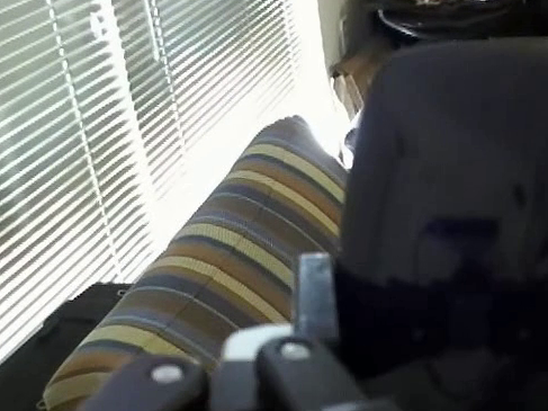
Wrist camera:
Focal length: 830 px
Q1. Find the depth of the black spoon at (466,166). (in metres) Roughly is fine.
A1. Approximately 0.14 metres.

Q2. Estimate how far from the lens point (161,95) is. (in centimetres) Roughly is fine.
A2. Approximately 172 centimetres.

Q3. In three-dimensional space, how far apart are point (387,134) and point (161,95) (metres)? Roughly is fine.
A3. Approximately 1.61 metres.

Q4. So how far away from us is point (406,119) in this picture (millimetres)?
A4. Approximately 147 millimetres.

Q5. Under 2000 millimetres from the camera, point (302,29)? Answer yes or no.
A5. No.

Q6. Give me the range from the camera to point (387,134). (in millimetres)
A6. Approximately 148 millimetres.

